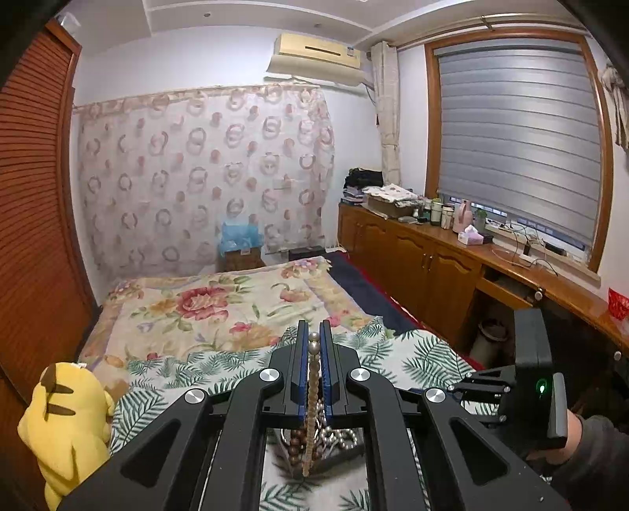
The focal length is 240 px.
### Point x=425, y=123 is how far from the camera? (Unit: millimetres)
It's about 1646 mm away.

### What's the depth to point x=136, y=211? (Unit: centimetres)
About 154.4 cm from the camera.

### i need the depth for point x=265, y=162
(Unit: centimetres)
Point x=265, y=162 sits about 189.8 cm away.

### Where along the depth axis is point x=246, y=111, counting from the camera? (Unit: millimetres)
Around 1647 mm.

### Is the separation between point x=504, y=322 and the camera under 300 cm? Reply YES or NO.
YES

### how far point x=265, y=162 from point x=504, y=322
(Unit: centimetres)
Best guess: 222.4 cm.

